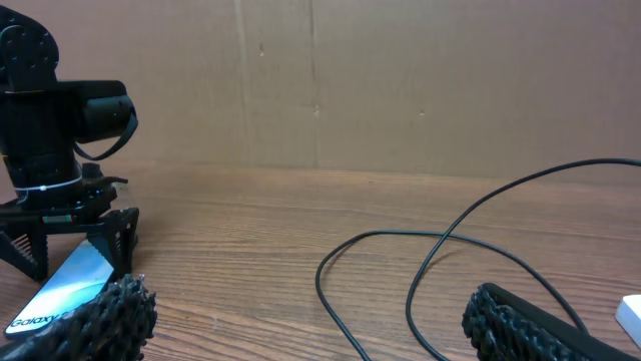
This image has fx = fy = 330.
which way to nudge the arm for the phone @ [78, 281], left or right left
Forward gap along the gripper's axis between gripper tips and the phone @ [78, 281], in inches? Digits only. 8.4
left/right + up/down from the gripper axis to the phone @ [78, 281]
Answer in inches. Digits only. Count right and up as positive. [-10.9, -7.5]
